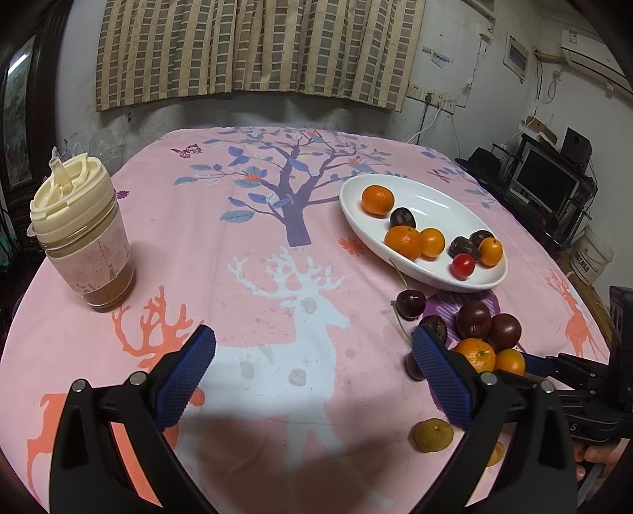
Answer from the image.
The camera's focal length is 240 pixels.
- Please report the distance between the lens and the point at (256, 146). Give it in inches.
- 18 in.
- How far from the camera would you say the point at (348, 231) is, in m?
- 0.30 m.
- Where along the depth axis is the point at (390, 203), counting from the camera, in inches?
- 12 in.
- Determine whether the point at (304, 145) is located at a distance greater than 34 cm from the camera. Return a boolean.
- True
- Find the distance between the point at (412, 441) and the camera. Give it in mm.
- 126 mm.
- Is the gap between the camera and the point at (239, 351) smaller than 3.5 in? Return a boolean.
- False
